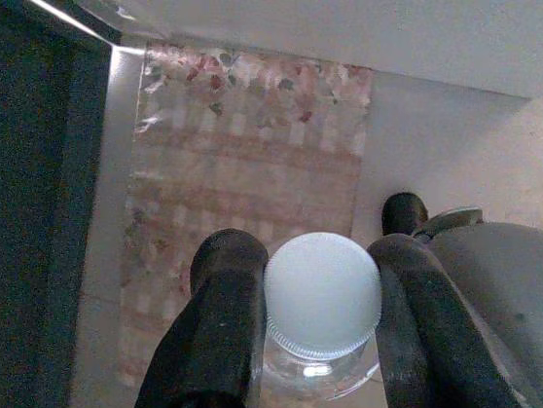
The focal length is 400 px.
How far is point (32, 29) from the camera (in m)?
0.540
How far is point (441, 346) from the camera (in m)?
0.061
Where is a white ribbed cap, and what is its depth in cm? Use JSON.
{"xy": [322, 279], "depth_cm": 8.8}
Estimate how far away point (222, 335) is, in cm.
6.1
